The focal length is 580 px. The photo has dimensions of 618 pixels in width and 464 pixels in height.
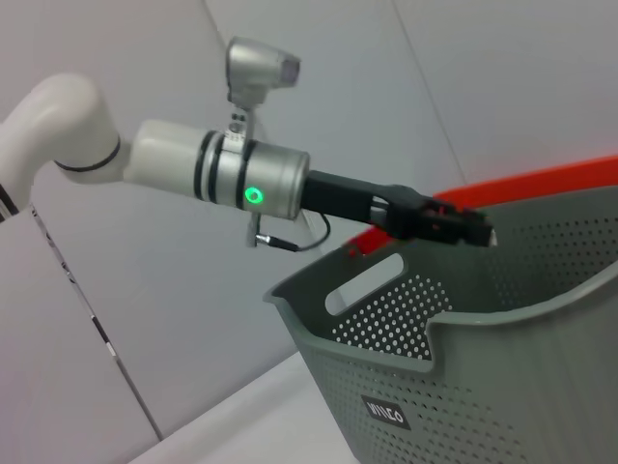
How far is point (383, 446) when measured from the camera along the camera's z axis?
485 mm

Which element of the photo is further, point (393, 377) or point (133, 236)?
point (133, 236)

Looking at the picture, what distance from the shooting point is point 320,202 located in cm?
52.8

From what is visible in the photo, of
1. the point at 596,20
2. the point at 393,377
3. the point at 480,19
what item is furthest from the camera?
the point at 480,19

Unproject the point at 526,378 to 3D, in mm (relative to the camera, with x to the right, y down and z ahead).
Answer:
(111, 75, 309)

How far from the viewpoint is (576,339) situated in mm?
292

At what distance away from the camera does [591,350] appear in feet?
0.965

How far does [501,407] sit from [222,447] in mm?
533

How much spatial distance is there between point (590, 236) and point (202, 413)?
0.659 meters

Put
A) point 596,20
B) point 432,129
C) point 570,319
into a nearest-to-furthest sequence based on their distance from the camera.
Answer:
point 570,319 < point 596,20 < point 432,129

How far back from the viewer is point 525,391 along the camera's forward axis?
0.313 meters

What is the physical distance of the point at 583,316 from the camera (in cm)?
28.8

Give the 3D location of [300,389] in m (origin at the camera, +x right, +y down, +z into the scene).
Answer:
(-0.020, 0.220, 0.838)

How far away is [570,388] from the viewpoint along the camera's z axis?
0.987ft

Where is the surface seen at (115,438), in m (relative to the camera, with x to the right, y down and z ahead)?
(-0.302, 0.308, 0.894)

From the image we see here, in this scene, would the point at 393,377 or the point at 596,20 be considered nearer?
the point at 393,377

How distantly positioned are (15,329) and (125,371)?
0.167 metres

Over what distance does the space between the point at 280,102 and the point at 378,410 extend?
1.934 ft

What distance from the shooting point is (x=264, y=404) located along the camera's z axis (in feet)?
2.770

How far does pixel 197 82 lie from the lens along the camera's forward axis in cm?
96.1

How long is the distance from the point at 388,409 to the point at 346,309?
0.679ft

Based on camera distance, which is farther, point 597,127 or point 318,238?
point 318,238

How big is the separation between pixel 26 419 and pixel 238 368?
0.317 metres
